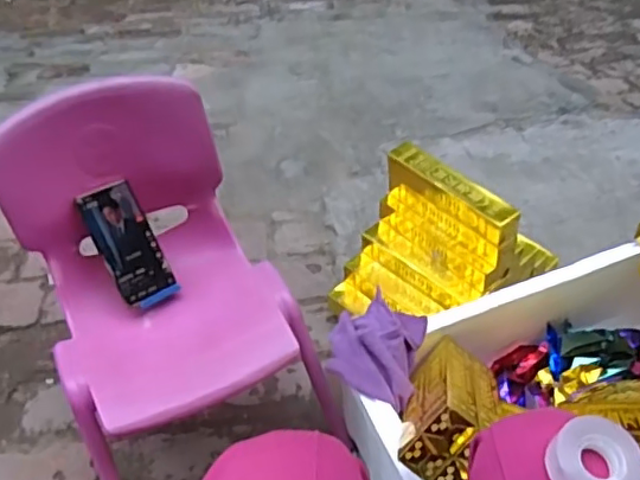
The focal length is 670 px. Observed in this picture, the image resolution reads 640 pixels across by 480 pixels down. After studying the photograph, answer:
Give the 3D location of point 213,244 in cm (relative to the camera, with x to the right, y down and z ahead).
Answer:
(-14.7, 0.8, 94.0)

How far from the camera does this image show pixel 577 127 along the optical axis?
4.588 ft

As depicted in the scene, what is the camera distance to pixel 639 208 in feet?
3.977

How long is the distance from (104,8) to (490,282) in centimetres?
182.9

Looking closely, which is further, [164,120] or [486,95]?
[486,95]

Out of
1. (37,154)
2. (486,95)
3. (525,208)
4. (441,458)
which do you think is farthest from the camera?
(486,95)

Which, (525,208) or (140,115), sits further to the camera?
(525,208)

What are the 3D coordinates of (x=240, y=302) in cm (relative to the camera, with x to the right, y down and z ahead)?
(-10.5, 8.4, 88.1)

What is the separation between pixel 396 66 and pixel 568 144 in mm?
543

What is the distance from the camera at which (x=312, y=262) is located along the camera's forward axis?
47.99 inches

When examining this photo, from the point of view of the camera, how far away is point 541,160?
4.360 feet

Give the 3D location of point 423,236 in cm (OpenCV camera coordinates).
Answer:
(16.2, -0.4, 103.2)

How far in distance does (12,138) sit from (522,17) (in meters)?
1.571

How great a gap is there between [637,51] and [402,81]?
605 millimetres

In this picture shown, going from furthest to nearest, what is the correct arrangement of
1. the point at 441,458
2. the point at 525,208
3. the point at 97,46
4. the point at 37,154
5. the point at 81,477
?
1. the point at 97,46
2. the point at 525,208
3. the point at 81,477
4. the point at 37,154
5. the point at 441,458

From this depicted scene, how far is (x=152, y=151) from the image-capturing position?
88.4 centimetres

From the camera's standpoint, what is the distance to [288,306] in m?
0.866

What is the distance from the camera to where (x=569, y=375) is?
2.877 ft

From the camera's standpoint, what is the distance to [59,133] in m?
0.826

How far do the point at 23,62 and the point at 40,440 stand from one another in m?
1.217

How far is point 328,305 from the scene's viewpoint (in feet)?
3.666

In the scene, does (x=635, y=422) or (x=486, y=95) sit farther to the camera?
(x=486, y=95)

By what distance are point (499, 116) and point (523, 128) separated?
6.7 cm
